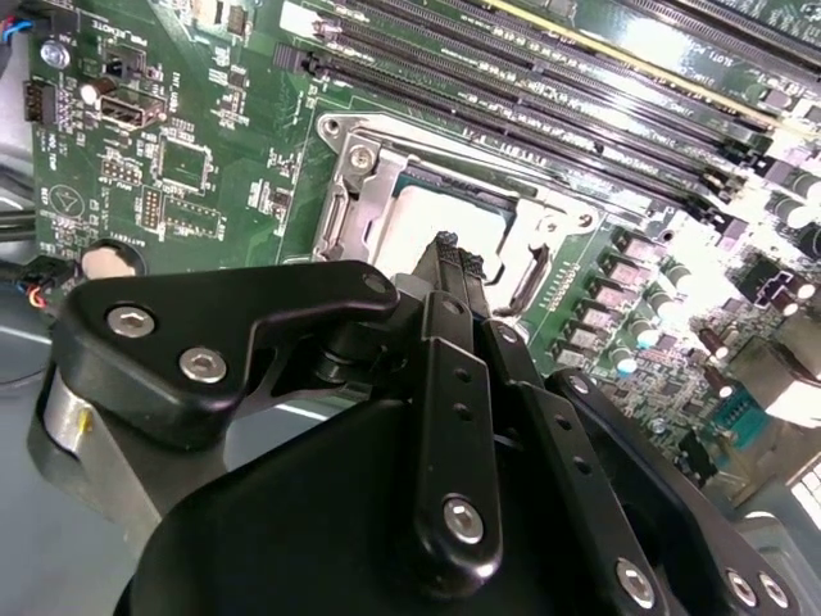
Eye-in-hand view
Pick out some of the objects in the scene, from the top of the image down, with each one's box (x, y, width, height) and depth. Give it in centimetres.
black memory slot: [346, 0, 390, 145], 14.8 cm
black memory slot: [617, 0, 204, 91], 14.7 cm
black memory slot: [663, 0, 158, 69], 14.6 cm
green motherboard: [27, 0, 794, 459], 17.0 cm
black memory slot: [337, 23, 369, 162], 15.4 cm
black memory slot: [309, 54, 382, 154], 15.7 cm

